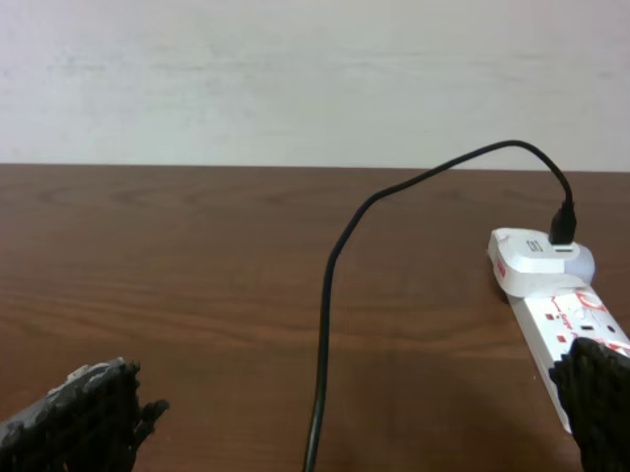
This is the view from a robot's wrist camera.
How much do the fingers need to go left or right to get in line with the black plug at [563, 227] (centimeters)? right 17.4
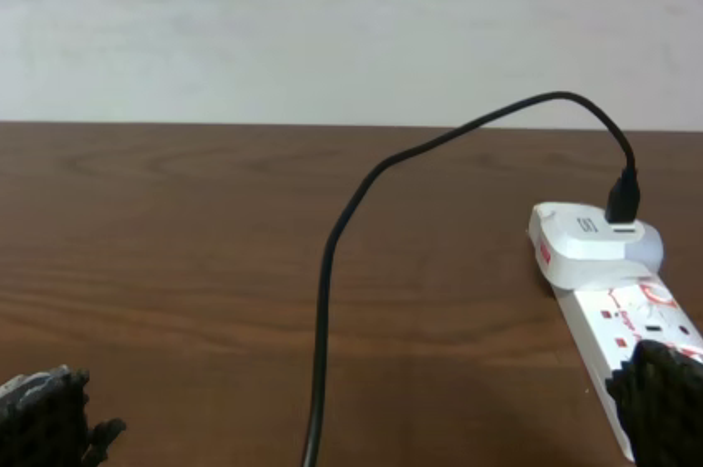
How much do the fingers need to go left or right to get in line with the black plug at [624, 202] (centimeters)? right 17.5
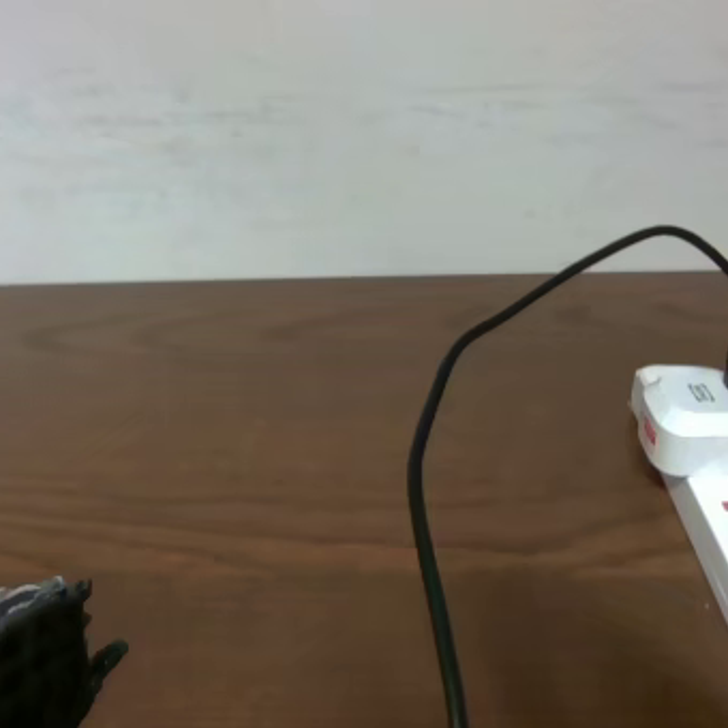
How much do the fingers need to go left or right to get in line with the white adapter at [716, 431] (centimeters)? right 14.2
